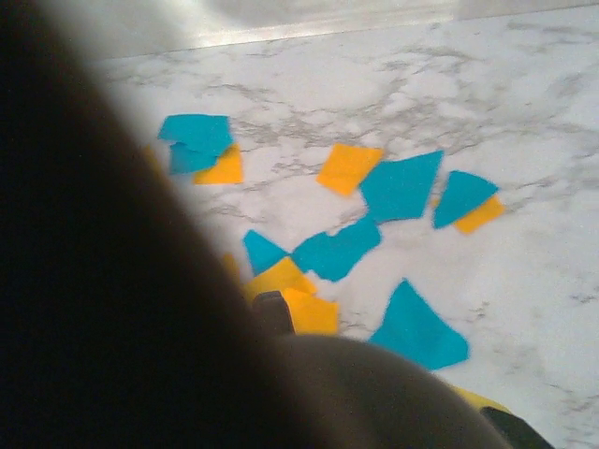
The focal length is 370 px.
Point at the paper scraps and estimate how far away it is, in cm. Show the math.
Pixel: (402, 187)
Opposite edges: (363, 196), (433, 183)
Apparent span = √((433 − 363)² + (196 − 183)²) = 71 px
Physical span ≈ 6.6 cm
Distance = focal length × physical span ÷ apparent span = 370 × 6.6 ÷ 71 = 34.4 cm
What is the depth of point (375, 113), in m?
0.387
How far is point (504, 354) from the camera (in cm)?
26.9
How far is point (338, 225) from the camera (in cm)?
33.3
